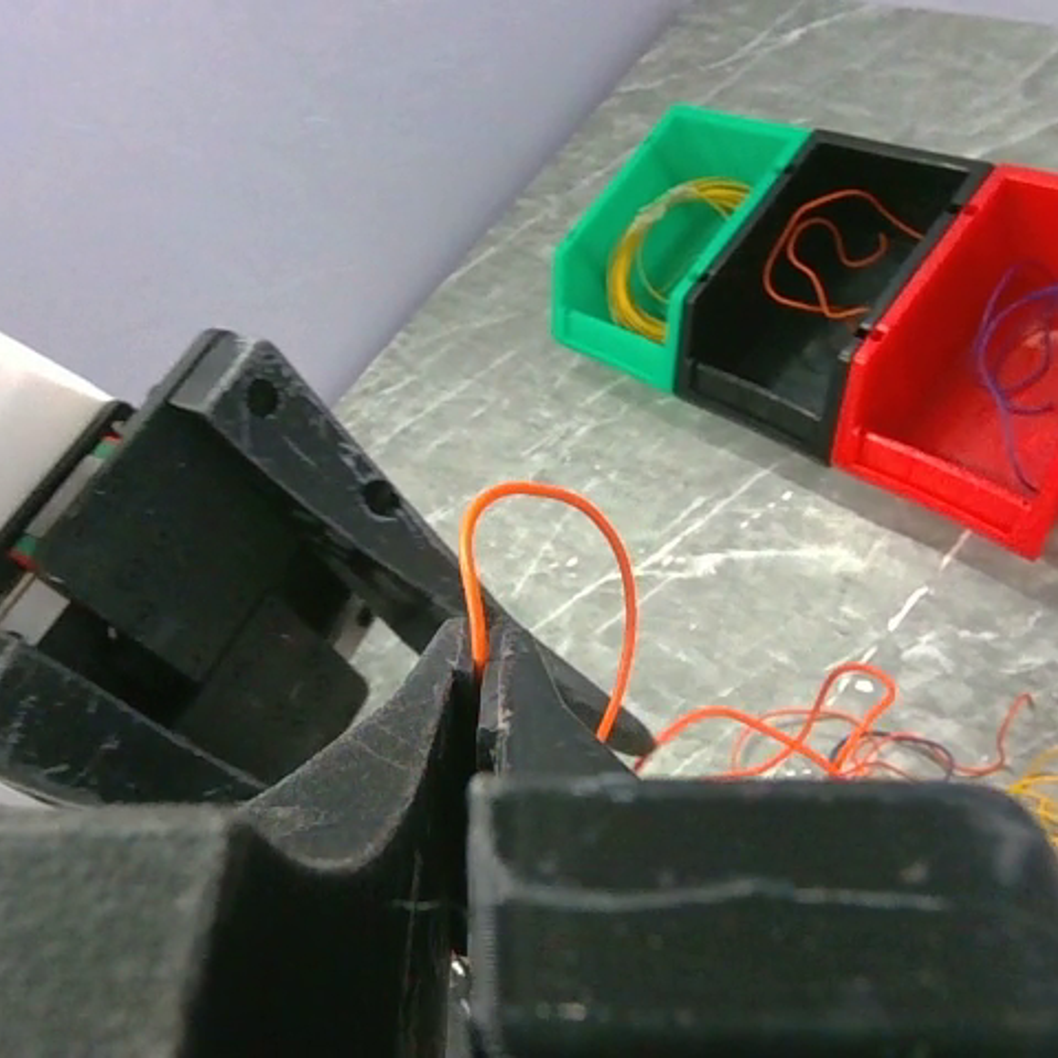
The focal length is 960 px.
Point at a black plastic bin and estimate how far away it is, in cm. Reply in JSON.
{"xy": [761, 358], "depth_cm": 62.1}
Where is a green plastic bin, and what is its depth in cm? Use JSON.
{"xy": [702, 142], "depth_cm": 66.7}
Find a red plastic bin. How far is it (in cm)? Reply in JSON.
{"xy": [922, 441], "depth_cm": 54.6}
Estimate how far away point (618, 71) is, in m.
0.880
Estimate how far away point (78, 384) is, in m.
0.189
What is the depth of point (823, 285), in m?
0.624
